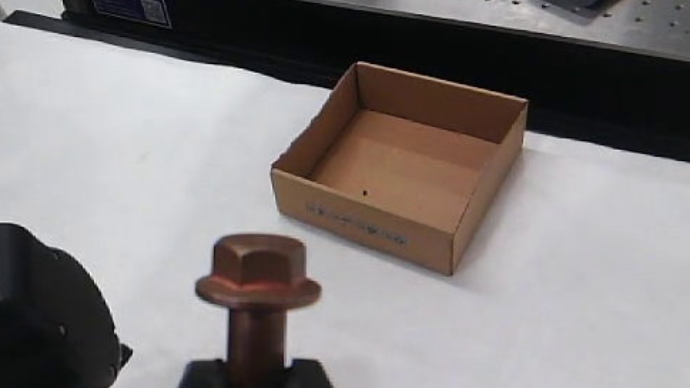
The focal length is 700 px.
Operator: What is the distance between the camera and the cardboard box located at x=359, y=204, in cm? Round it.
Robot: approximately 51 centimeters
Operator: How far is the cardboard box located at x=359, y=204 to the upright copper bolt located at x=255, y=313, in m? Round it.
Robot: approximately 0.41 meters
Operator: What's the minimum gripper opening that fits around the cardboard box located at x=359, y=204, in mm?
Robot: approximately 156 millimeters
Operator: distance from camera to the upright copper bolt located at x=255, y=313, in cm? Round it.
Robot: approximately 10 centimeters
